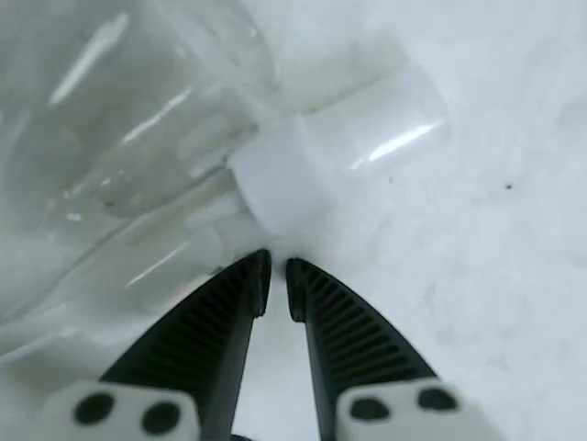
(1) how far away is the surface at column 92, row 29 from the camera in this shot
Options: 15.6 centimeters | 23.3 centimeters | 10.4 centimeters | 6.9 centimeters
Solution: 10.4 centimeters
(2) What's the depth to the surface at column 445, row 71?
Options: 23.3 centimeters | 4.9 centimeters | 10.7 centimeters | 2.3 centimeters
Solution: 10.7 centimeters
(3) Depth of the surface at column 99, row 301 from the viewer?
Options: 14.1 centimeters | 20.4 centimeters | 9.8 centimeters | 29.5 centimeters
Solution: 14.1 centimeters
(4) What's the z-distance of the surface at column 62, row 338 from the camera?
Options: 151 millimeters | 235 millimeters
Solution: 151 millimeters
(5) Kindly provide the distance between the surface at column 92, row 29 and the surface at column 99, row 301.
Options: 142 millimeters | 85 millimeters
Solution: 85 millimeters
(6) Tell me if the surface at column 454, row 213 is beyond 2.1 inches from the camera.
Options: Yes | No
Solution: Yes
